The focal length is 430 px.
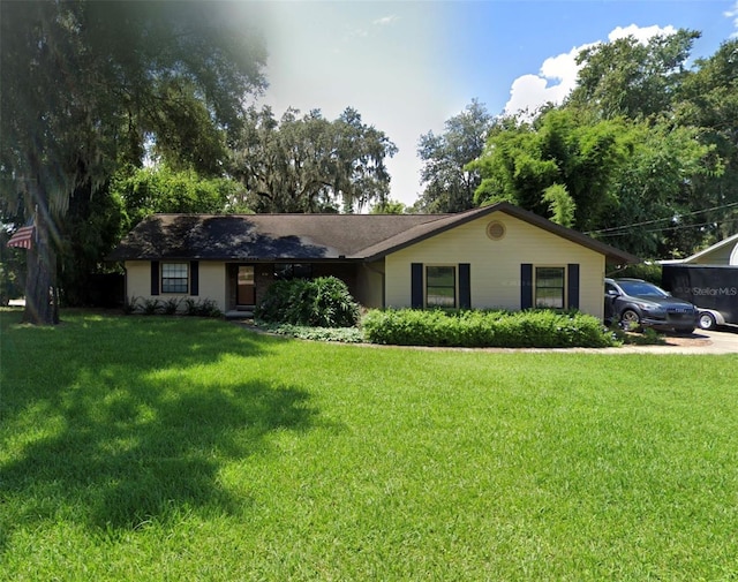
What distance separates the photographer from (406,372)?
738 cm

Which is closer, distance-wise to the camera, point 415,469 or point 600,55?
point 415,469

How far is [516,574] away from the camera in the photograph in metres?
2.47

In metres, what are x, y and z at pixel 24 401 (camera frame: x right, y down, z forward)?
(-4.25, 1.37, 5.36)

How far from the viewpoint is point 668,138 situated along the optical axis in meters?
23.7

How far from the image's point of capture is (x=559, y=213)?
656 inches

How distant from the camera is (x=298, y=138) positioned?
28.1m

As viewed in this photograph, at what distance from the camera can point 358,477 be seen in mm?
3568

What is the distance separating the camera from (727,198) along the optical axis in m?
29.6

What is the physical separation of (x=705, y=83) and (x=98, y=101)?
35.7m

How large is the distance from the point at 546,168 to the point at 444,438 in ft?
53.7

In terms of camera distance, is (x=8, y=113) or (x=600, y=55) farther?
(x=600, y=55)

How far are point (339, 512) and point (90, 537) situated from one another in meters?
1.60

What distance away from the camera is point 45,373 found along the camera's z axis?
22.0 feet

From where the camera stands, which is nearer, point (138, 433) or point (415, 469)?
point (415, 469)

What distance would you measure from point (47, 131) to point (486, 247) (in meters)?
12.7

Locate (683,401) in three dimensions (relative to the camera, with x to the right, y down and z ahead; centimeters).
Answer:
(428, 151, 592)

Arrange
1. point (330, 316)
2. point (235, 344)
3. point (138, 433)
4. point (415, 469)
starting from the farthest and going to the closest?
1. point (330, 316)
2. point (235, 344)
3. point (138, 433)
4. point (415, 469)

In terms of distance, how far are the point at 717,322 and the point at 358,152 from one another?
22315 millimetres

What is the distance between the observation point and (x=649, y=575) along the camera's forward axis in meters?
2.48

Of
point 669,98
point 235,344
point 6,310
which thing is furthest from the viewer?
point 669,98

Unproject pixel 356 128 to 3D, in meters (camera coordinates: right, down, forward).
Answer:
(-0.84, -11.27, 30.08)

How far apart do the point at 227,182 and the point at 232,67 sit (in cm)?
1282
